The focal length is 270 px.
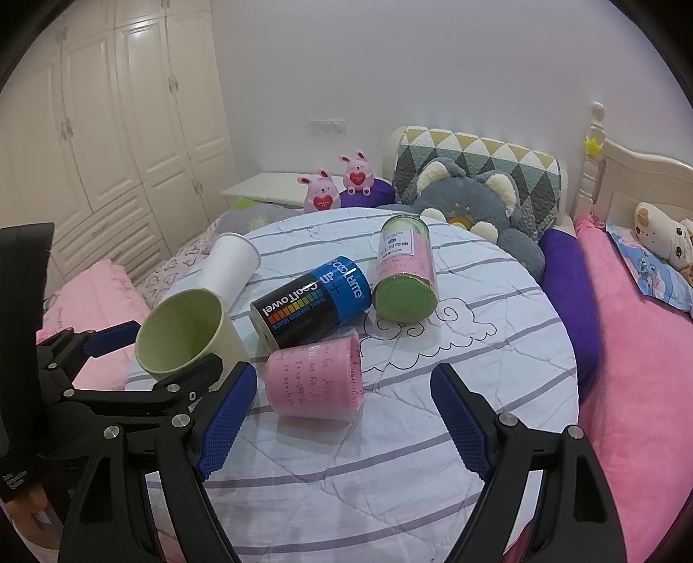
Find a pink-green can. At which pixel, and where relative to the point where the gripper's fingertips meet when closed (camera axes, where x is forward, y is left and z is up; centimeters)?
[404,274], offset (10.8, -5.5, 5.6)

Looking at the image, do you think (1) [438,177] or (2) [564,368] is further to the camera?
(1) [438,177]

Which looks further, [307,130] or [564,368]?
[307,130]

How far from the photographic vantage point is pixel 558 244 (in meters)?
0.600

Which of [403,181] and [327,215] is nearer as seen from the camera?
[327,215]

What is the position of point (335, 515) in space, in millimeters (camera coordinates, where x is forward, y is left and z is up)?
(141, 5, -153)

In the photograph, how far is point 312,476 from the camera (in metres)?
0.166

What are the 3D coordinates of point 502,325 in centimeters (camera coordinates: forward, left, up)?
(25.3, -17.5, -3.2)

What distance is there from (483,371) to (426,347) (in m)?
0.061

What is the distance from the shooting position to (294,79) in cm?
110.7

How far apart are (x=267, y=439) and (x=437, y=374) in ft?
0.512

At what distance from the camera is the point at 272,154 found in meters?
1.558

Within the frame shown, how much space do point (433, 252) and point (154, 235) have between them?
71.78 inches

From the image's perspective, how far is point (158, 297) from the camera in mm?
1050

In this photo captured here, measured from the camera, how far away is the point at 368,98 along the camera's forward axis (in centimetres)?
100.4

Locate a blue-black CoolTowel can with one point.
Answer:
(314,301)

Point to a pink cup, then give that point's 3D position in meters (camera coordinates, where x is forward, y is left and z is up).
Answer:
(318, 381), at (0.177, 0.017, -0.058)

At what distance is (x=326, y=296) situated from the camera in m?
0.240

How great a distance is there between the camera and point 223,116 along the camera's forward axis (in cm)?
151.1

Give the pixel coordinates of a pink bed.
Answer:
[628, 347]

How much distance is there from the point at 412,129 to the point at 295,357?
110.4 cm
